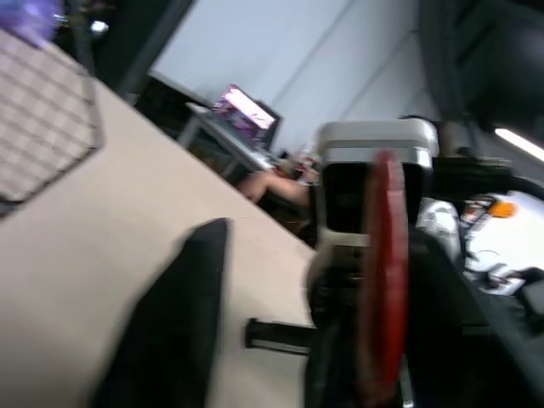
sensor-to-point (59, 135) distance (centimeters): 34
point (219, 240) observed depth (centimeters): 9
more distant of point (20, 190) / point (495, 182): point (20, 190)
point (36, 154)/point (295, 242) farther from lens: point (295, 242)
